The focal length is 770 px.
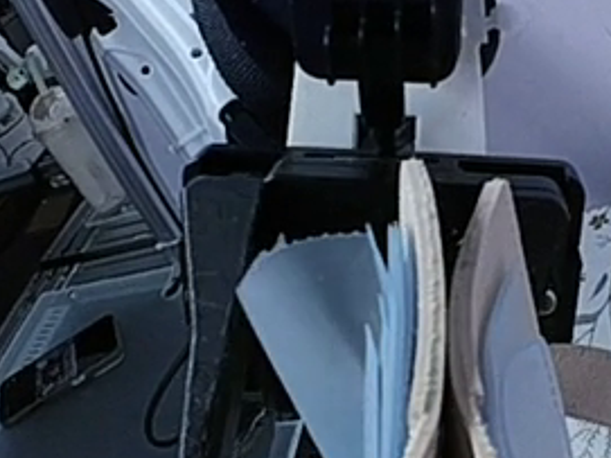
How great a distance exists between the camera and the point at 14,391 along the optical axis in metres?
0.795

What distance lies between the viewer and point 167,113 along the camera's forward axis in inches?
18.23

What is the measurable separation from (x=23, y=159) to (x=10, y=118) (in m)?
0.078

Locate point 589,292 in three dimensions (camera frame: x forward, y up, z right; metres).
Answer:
(0.576, -0.051, 0.222)

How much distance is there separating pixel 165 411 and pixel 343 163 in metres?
0.545

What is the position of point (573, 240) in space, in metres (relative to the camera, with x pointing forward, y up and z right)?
(0.165, -0.003, 0.060)

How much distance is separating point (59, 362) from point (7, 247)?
2.574 meters

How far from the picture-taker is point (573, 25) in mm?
616

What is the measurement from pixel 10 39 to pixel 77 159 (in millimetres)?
375

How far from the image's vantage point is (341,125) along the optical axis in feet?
0.787

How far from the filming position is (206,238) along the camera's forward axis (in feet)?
0.527

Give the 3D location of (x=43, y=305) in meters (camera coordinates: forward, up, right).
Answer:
(0.943, -0.098, -0.334)

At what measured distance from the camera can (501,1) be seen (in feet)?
2.031

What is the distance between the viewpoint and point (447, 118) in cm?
24.7

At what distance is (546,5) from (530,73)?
0.220ft

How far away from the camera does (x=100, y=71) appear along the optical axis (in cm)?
74.8

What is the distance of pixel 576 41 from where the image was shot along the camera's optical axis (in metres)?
0.624
